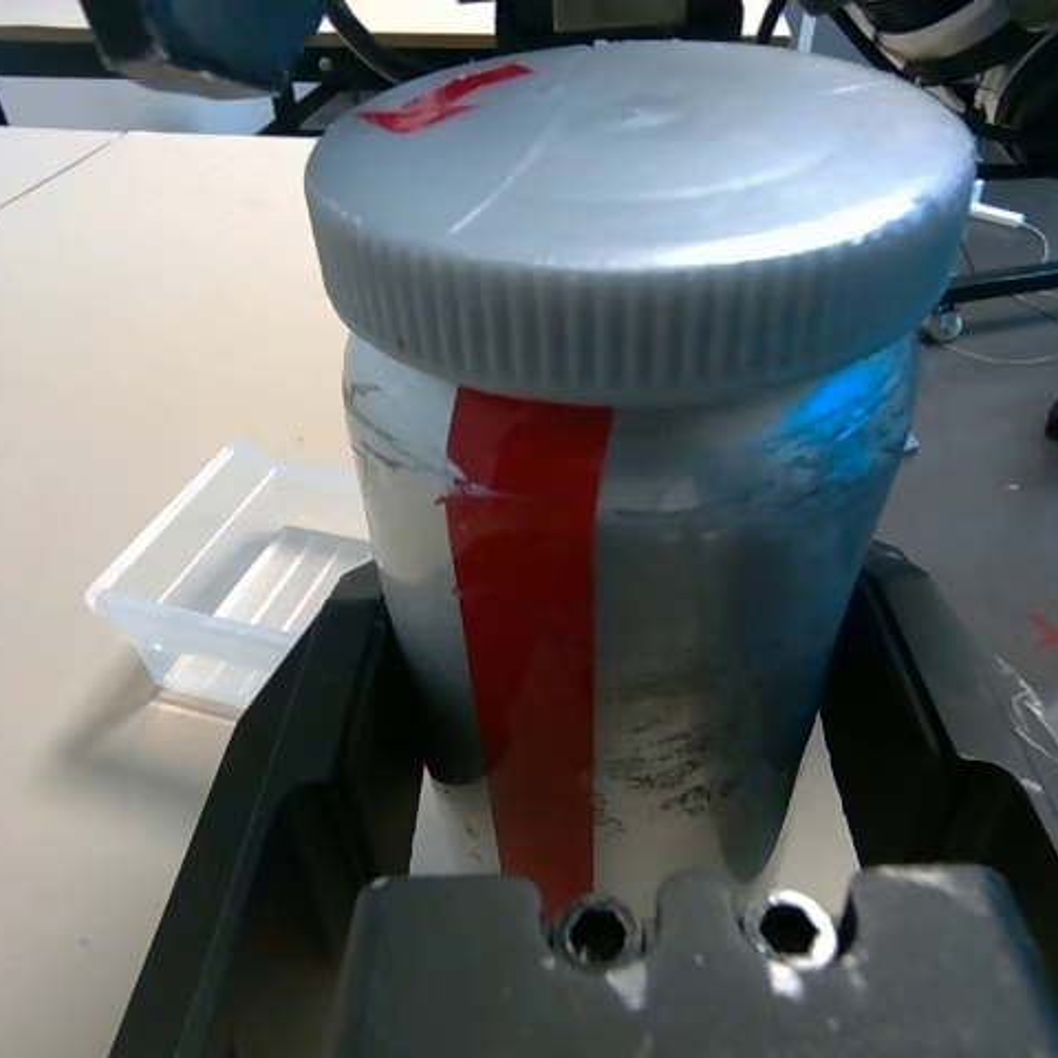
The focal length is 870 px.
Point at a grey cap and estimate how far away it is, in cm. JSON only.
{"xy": [642, 221], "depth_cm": 6.7}
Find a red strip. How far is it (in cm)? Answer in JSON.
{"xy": [530, 457], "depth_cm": 7.5}
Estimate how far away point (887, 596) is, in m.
0.10
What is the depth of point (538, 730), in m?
0.10
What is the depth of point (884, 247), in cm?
6.6
